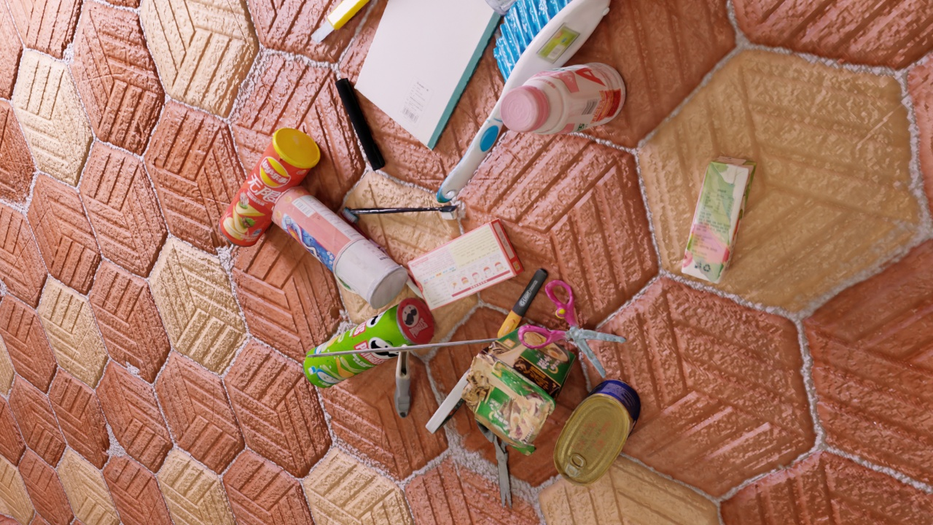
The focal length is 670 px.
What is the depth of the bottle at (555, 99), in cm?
66.6
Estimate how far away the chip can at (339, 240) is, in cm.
95.7
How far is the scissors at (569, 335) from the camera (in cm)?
81.7
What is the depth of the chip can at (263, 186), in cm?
102.2
